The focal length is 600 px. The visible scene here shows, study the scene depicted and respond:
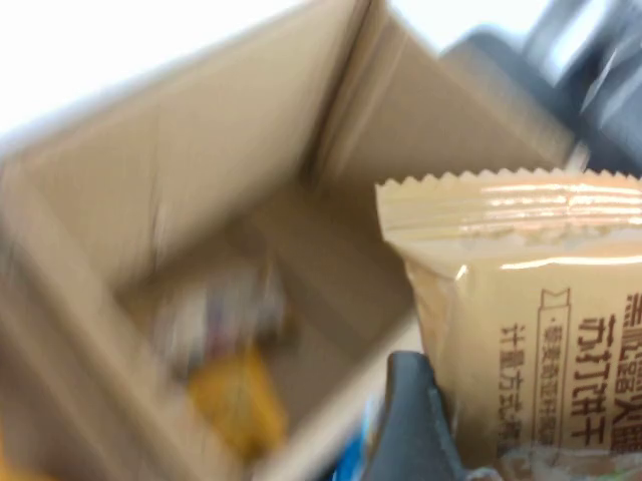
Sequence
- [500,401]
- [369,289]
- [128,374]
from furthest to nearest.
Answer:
[369,289] → [128,374] → [500,401]

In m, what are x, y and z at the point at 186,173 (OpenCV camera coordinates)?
(-0.085, -0.049, 0.396)

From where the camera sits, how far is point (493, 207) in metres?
0.101

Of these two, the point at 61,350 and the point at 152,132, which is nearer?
the point at 61,350

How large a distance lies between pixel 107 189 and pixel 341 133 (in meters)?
0.228

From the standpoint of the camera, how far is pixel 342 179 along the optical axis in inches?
21.03

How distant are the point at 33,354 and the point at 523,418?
243 mm

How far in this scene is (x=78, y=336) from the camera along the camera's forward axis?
0.800 feet

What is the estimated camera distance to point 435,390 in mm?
95

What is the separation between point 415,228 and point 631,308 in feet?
0.117

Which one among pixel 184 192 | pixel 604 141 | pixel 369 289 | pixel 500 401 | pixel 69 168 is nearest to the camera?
pixel 500 401

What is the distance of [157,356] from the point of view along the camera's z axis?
41.4 cm

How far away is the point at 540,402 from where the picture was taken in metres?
0.099

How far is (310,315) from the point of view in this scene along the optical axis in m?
0.481

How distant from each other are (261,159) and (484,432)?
15.40 inches

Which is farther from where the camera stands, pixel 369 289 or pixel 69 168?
pixel 369 289

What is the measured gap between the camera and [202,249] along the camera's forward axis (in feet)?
1.569

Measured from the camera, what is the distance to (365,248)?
21.05 inches

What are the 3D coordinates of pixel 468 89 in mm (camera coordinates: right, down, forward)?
(106, -111, 425)

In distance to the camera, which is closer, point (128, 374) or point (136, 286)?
point (128, 374)

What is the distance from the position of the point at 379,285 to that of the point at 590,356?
16.51 inches

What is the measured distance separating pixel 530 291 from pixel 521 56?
64.3 centimetres

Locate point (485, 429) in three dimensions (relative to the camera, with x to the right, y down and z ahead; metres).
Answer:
(0.027, 0.030, 0.100)
